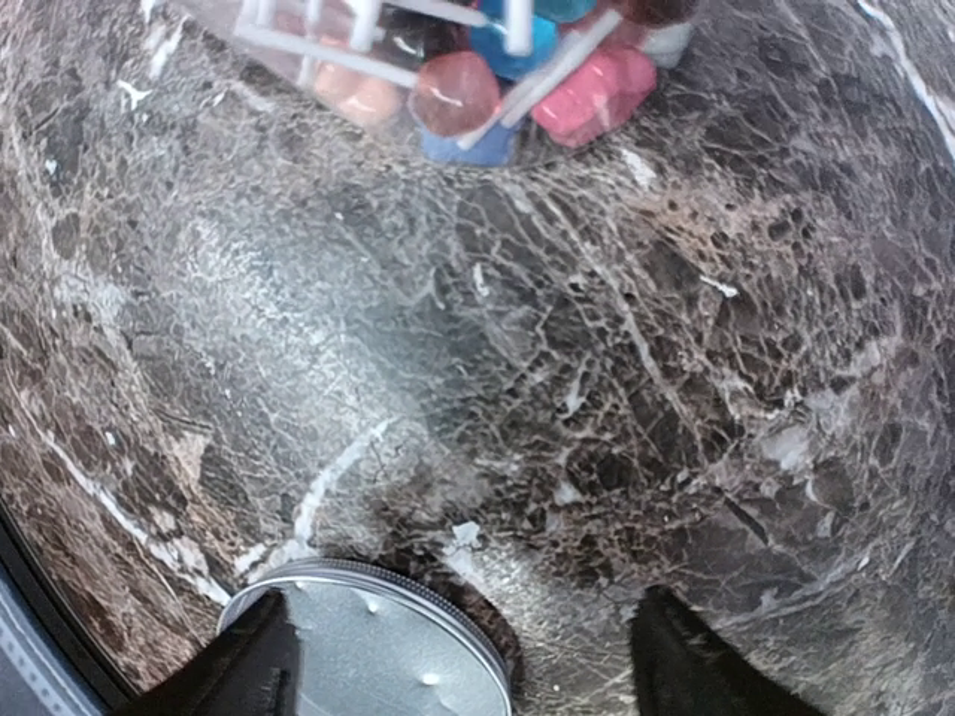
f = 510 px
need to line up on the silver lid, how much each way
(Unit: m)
0.020 meters to the left / 0.037 meters down
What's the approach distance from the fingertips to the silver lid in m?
0.015 meters
